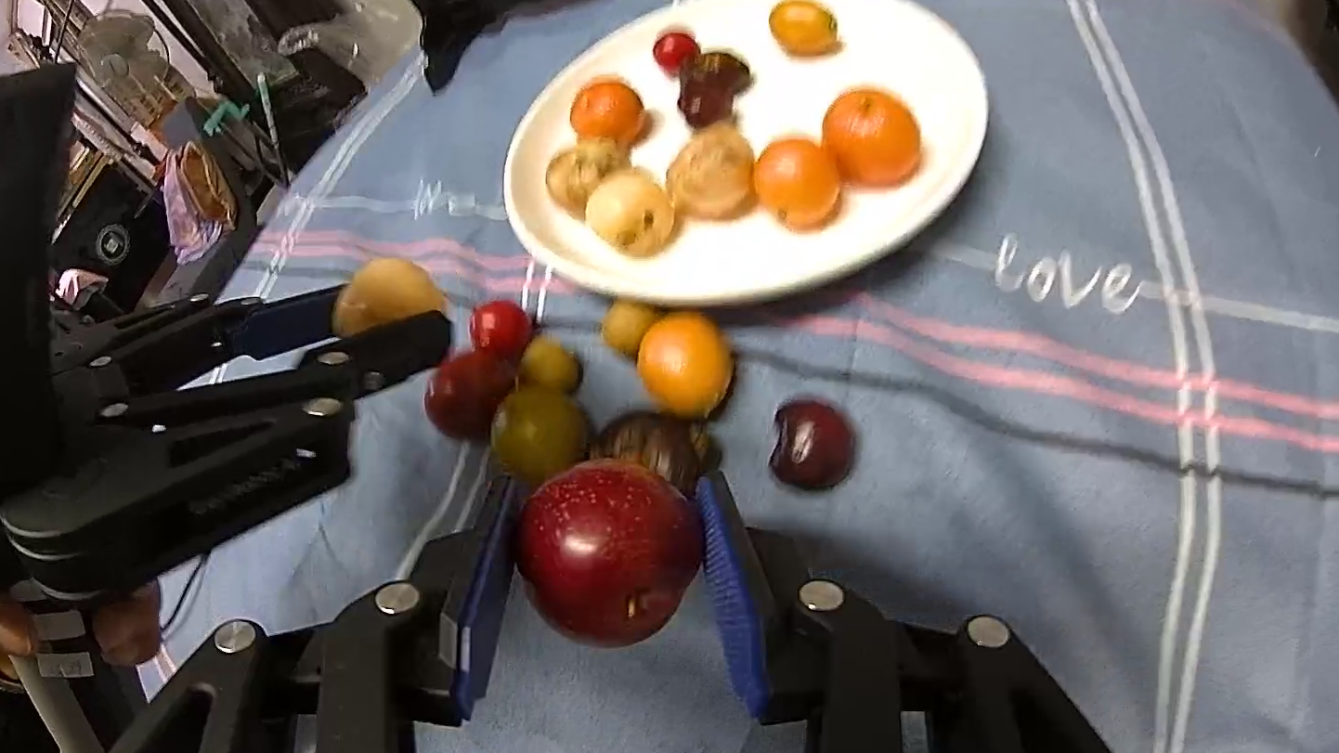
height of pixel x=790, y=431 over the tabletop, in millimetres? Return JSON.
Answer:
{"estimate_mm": 16}
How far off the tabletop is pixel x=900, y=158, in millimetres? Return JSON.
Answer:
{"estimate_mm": 22}
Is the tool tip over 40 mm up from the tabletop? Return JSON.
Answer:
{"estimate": true}
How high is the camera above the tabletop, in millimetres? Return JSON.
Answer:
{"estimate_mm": 195}
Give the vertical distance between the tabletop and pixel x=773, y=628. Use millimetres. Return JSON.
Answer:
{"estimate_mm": 109}
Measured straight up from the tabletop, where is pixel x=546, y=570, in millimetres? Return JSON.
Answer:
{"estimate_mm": 101}
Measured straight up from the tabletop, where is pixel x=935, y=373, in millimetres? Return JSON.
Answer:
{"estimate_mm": 0}
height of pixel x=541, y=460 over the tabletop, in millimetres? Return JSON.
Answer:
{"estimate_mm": 19}
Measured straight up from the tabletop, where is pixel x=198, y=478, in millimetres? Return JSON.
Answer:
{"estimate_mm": 149}
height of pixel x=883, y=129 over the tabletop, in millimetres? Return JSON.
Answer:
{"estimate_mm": 34}
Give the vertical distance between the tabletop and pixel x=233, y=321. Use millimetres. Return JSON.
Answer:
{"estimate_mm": 125}
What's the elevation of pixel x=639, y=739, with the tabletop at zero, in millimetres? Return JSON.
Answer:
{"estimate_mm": 0}
